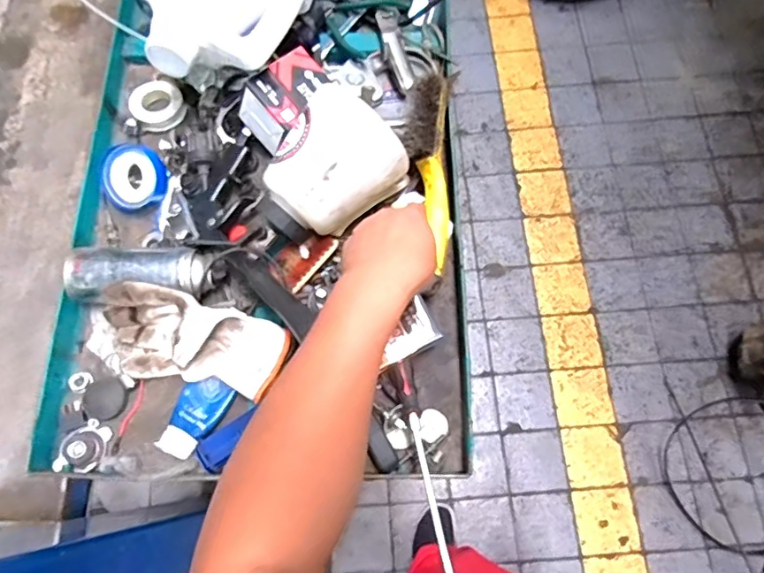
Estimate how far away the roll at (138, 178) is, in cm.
64.2
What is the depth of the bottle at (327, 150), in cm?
55.5
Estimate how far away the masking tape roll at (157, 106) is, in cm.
68.6
